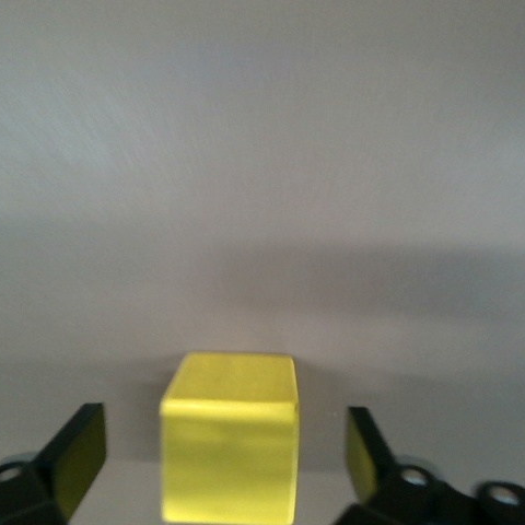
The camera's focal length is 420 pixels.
<question>What is the distance that the fingertips are from the small bright yellow cube?</question>
<answer>~1.4 centimetres</answer>
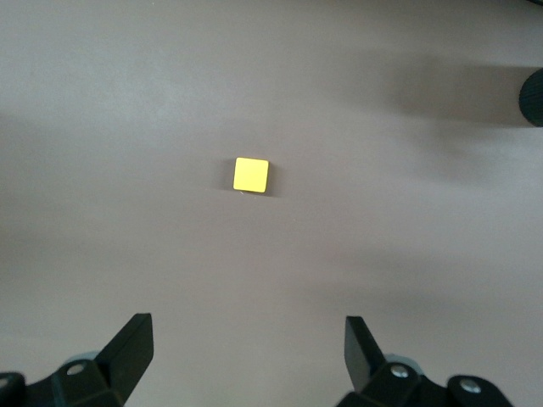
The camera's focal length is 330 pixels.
<question>What is the distance that the fingertips are from the small bright yellow cube?</question>
<answer>~36.9 centimetres</answer>
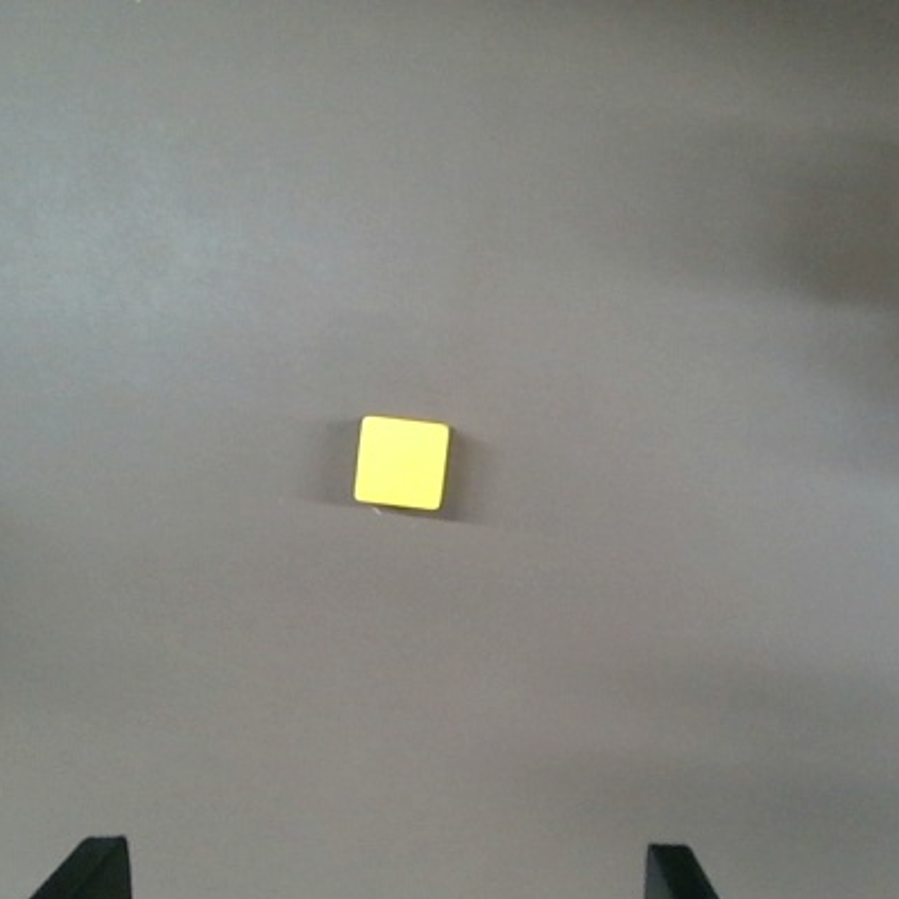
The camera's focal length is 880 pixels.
<question>What is the distance that the fingertips are from the small bright yellow cube?</question>
<answer>~36.4 centimetres</answer>
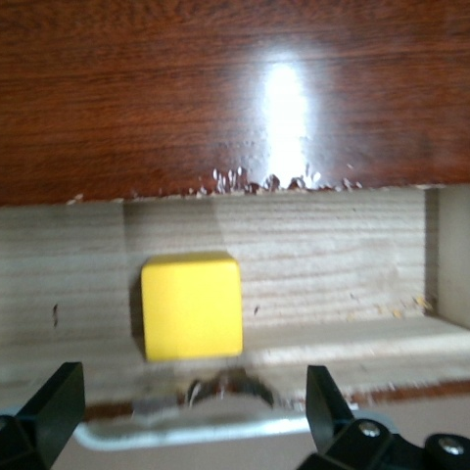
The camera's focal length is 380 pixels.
<question>What is the distance that the fingertips are from the small bright yellow cube?</question>
<answer>~4.2 centimetres</answer>
